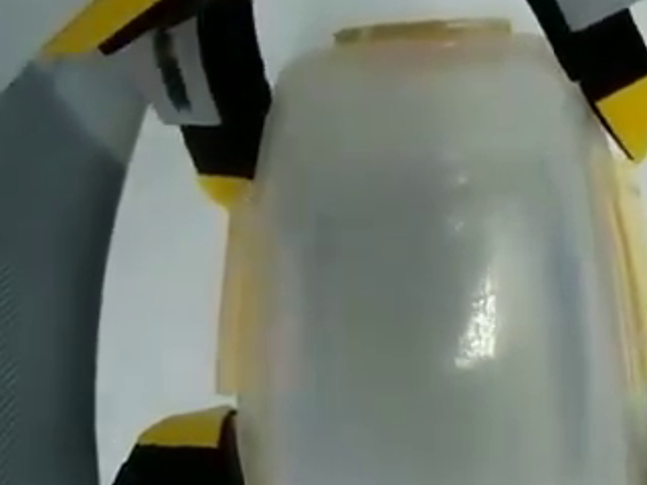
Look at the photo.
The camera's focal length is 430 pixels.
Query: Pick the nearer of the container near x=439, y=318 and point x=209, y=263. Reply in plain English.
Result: That would be the container near x=439, y=318.
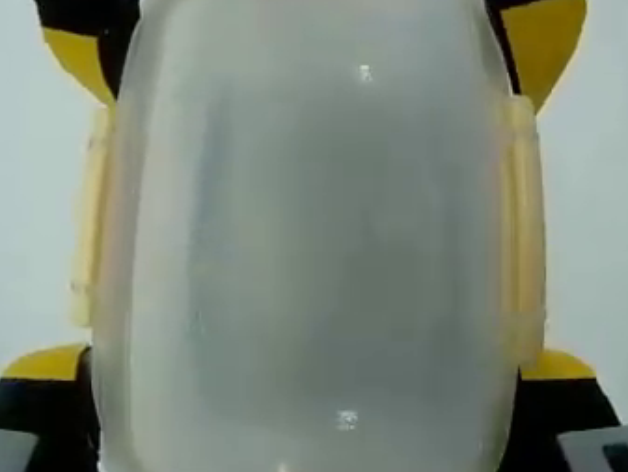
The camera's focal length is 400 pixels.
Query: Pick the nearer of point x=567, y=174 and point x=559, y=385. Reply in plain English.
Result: That would be point x=559, y=385.
